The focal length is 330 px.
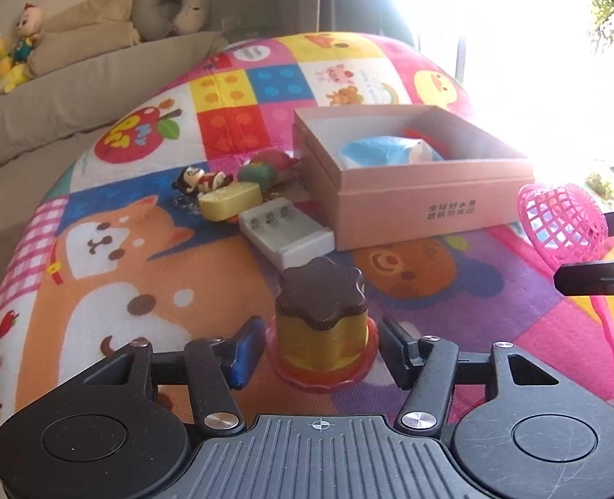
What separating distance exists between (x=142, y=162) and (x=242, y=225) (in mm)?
227

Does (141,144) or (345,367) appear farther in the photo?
(141,144)

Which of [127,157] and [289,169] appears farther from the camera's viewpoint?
[127,157]

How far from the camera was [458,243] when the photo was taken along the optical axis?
0.860 feet

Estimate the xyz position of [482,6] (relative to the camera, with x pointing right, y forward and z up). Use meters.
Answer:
(1.363, 1.852, 1.912)

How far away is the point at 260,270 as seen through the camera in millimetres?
246

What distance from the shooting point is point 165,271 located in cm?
24.8

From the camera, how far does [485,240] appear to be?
0.865 ft

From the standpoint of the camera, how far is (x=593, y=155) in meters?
1.31

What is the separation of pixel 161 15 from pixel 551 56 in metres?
2.12

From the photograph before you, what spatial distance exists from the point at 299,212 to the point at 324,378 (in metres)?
0.18

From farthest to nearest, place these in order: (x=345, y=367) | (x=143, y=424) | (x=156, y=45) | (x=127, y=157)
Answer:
(x=156, y=45), (x=127, y=157), (x=345, y=367), (x=143, y=424)

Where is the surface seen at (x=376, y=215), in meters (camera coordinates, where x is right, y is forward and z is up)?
(0.051, 0.243, 0.025)

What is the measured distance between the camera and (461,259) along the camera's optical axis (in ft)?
0.81

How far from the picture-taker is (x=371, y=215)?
0.24m

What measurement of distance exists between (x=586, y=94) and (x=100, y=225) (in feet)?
6.64

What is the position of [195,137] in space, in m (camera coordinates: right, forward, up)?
(-0.158, 0.436, 0.157)

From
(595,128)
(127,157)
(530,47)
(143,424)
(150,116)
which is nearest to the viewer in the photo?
(143,424)

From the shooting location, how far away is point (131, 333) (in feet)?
0.64

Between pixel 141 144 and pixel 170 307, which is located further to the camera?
pixel 141 144

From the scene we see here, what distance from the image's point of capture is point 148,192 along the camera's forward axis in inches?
14.20

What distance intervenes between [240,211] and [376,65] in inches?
18.97

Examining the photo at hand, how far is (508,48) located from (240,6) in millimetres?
1967
